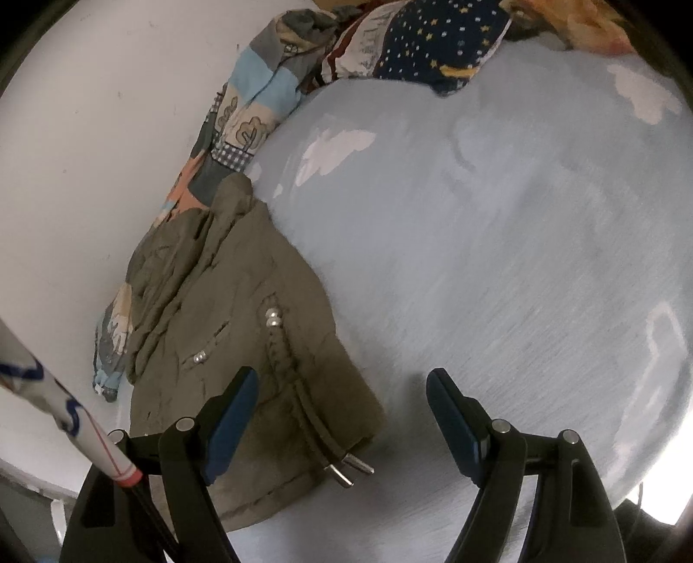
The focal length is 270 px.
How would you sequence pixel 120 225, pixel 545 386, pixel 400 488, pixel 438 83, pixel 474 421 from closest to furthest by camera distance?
pixel 474 421 < pixel 545 386 < pixel 400 488 < pixel 438 83 < pixel 120 225

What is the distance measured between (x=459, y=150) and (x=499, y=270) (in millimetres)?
126

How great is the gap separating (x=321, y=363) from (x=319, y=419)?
32mm

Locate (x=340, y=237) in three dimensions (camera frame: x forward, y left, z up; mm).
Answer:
(234, 2, 55)

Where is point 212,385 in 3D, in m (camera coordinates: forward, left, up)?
(0.201, 0.111, -0.075)

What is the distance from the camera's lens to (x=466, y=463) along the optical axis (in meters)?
0.07

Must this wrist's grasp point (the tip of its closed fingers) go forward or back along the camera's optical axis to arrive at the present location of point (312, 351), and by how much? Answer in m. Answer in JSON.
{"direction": "forward", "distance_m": 0.023}

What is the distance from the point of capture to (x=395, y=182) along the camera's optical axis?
0.22m

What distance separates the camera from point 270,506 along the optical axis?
149mm

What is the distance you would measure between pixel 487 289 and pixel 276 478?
17.7 centimetres

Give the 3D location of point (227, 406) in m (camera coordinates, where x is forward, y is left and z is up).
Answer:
(0.082, 0.040, -0.038)

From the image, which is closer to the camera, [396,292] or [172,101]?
[396,292]

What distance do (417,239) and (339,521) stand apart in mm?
200

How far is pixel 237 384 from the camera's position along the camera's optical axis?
9.5 cm

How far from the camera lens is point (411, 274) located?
0.17m

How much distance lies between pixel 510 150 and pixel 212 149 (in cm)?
80.4

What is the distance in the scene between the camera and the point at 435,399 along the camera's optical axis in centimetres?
9.8

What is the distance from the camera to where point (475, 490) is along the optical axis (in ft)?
0.31

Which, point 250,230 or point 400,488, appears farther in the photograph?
point 250,230

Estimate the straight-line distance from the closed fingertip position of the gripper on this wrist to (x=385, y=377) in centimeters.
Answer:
3.7

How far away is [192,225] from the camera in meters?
0.39

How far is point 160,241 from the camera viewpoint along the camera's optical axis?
1.435 ft

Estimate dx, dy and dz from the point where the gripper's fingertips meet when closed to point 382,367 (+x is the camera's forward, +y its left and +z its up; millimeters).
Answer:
(29, -23, -6)

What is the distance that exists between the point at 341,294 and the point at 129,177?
4.132ft

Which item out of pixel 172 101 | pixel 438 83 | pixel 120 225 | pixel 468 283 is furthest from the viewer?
pixel 120 225

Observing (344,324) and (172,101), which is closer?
(344,324)

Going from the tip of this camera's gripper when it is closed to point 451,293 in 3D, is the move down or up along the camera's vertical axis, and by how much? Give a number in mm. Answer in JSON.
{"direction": "up", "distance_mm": 39}
